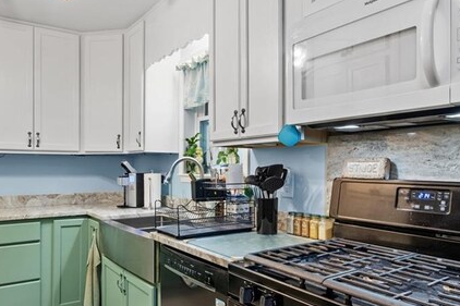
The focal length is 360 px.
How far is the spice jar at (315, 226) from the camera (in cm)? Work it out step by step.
Edge pixels: (315, 215), (313, 239)
Physical size ≈ 10.8 cm
Size in the image = √((315 − 313)² + (239 − 215)²) = 24 px
Depth = focal length × physical size / size in the image = 360 × 10.8 / 24 = 162.0 cm
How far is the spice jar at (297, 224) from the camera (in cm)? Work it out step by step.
Edge pixels: (297, 213), (296, 235)
Physical size ≈ 10.8 cm
Size in the image = √((297 − 296)² + (235 − 213)²) = 22 px
Depth = focal length × physical size / size in the image = 360 × 10.8 / 22 = 176.7 cm
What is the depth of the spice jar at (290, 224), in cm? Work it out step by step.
Edge pixels: (290, 212), (289, 233)
Physical size ≈ 10.8 cm
Size in the image = √((290 − 289)² + (233 − 212)²) = 21 px
Depth = focal length × physical size / size in the image = 360 × 10.8 / 21 = 185.1 cm
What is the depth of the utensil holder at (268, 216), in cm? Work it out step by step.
Edge pixels: (267, 197), (266, 234)
Physical size ≈ 18.4 cm
Size in the image = √((267 − 266)² + (234 − 197)²) = 37 px
Depth = focal length × physical size / size in the image = 360 × 18.4 / 37 = 179.0 cm
